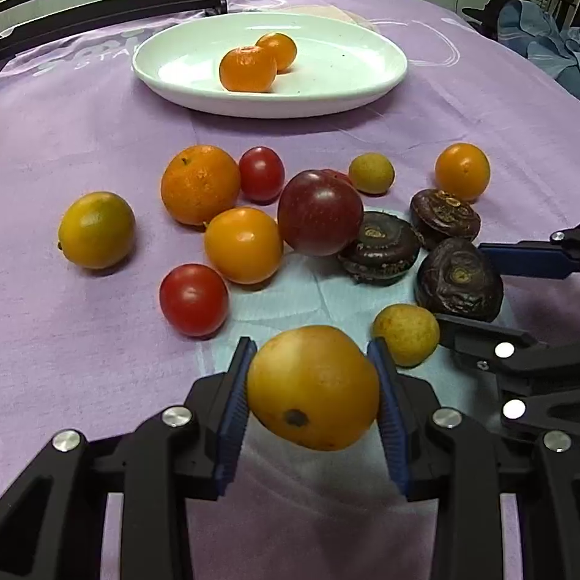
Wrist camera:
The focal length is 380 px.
If the dark red apple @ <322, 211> is struck on the side facing toward the small yellow fruit @ <410, 330>, which way does it get knocked from the camera's view, left or right? -> left
Trimming the picture from its left side, which would disappear sooner: the small yellow fruit @ <410, 330> or the dark red apple? -> the dark red apple
Rotating the picture 90 degrees counterclockwise, which would sit farther right, the dark red apple or the small yellow fruit @ <410, 330>? -> the small yellow fruit
